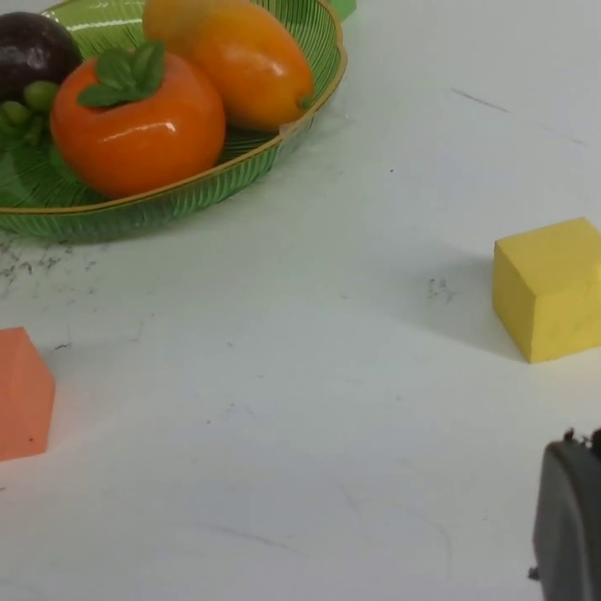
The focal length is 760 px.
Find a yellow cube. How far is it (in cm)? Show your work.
Pixel: (560, 299)
Opposite edges: (541, 227), (575, 352)
Apparent size = √((575 − 541)² + (352 − 227)²) = 130 px
Actual size ≈ 4.7 cm
Distance = focal length × actual size / apparent size = 760 × 4.7 / 130 = 27.5 cm
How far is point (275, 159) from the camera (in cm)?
35.2
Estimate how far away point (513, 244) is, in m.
0.275
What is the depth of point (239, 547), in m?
0.243
